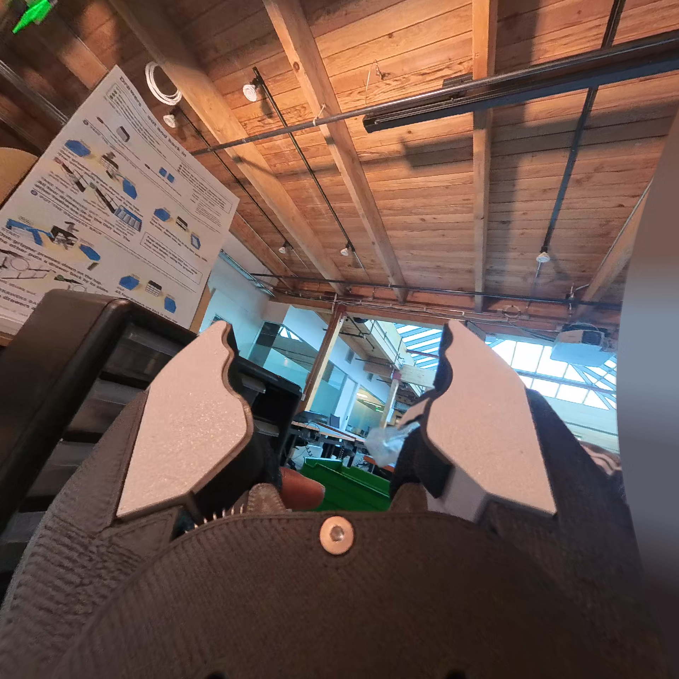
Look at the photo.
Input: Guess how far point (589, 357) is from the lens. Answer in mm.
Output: 3315 millimetres
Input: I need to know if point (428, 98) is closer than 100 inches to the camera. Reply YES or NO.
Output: YES
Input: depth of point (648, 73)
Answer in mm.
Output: 1438 millimetres
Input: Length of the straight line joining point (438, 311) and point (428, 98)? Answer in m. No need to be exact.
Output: 3.23 metres
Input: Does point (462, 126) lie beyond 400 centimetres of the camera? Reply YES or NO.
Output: NO
